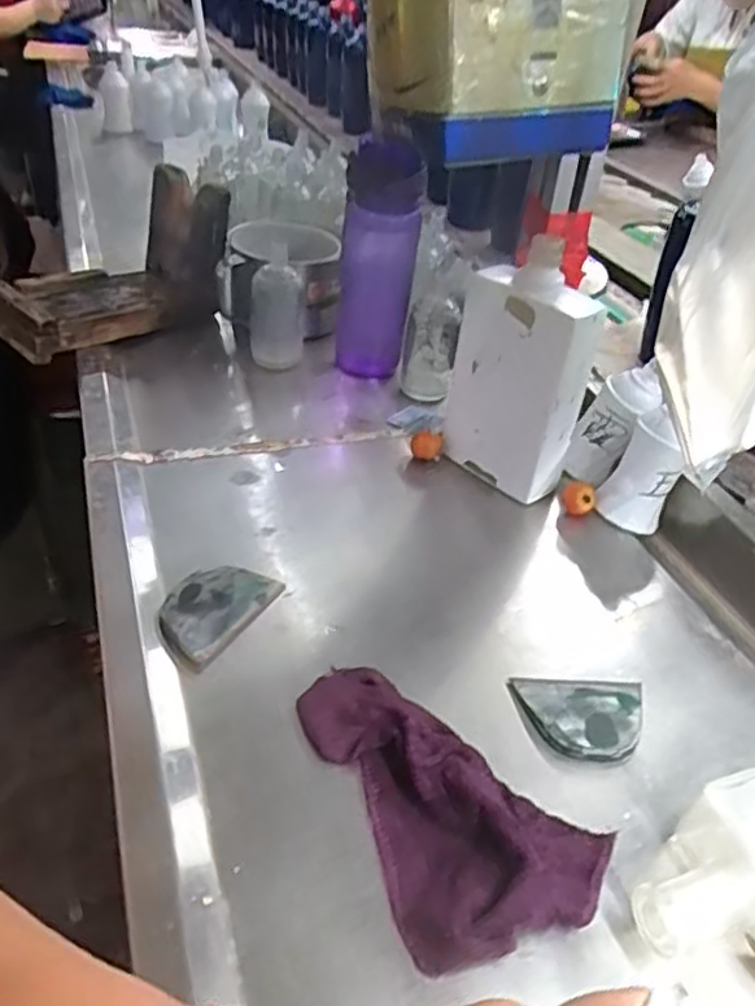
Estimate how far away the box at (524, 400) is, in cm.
64.3
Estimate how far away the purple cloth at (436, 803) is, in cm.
42.0
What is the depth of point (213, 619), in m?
0.512
